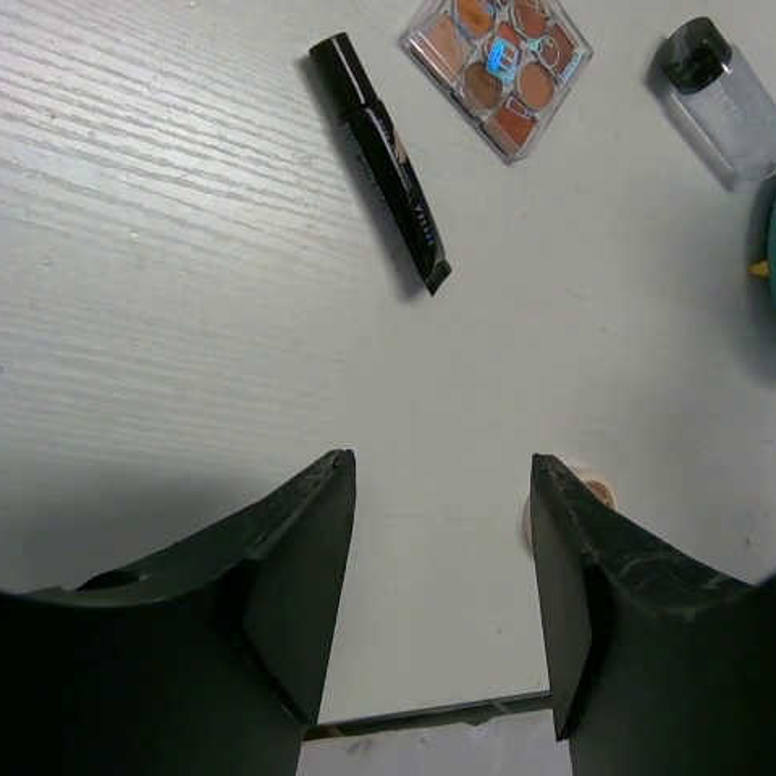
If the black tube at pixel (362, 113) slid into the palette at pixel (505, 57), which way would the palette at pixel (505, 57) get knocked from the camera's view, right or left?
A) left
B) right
B
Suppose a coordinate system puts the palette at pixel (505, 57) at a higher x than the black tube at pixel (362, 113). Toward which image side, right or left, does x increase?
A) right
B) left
A
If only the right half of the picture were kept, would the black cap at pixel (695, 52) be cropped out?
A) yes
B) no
B
